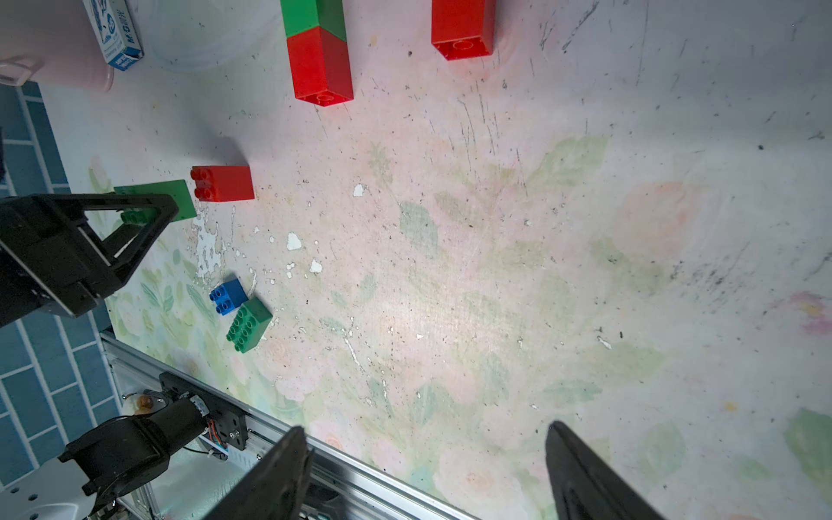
Query: Relative distance to fingertips: is the green brick near column 322, row 17 or the blue square brick near column 229, row 297 closer?
Result: the green brick
